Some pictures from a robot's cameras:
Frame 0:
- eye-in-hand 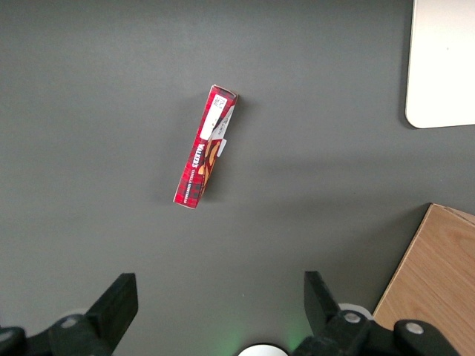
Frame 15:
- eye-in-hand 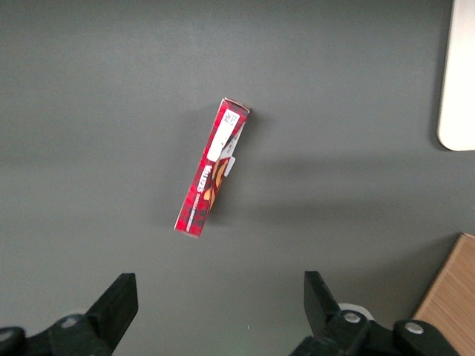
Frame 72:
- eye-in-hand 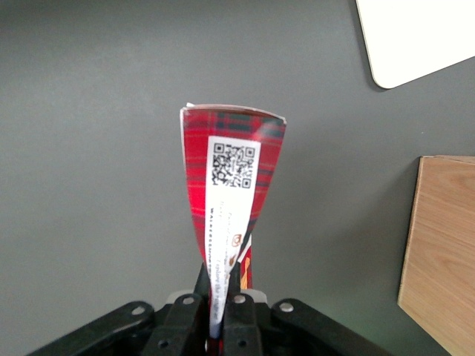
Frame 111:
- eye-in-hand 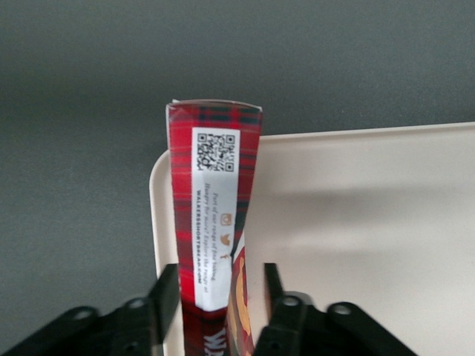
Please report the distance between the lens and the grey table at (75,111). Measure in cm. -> 22.5
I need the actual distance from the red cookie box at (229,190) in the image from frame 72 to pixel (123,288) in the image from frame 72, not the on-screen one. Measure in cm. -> 54.6
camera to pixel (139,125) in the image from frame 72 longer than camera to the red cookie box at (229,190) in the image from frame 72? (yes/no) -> yes
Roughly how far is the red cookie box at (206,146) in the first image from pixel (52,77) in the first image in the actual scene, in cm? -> 34.6
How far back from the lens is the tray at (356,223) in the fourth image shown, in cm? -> 24.2
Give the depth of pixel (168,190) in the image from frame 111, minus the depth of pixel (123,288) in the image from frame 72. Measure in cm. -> -33.0
